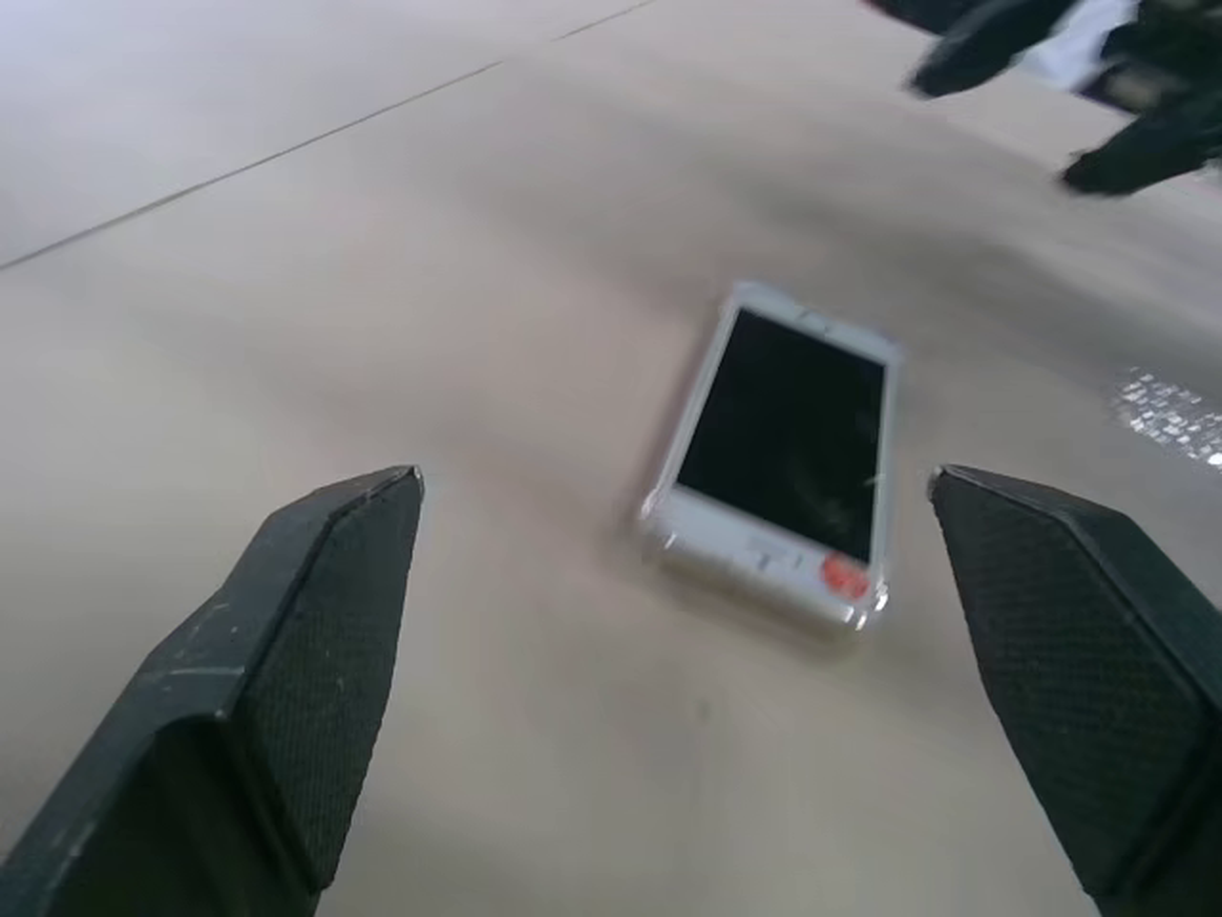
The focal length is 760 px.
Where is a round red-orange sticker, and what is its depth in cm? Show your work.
Position in the image: (842, 574)
Endpoints: (825, 561), (863, 593)
Size in pixels = sqrt((863 - 825)^2 + (593 - 561)^2) = 50 px
True size ≈ 1.1 cm
Distance = focal length * true size / size in pixels = 760 * 1.1 / 50 = 16.7 cm
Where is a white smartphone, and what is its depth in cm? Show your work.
Position in the image: (770, 497)
Endpoints: (684, 411), (891, 495)
Size in pixels = sqrt((891 - 684)^2 + (495 - 411)^2) = 223 px
True size ≈ 5.8 cm
Distance = focal length * true size / size in pixels = 760 * 5.8 / 223 = 19.8 cm
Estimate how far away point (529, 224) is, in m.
0.239
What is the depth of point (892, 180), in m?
0.346
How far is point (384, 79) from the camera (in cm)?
28.4
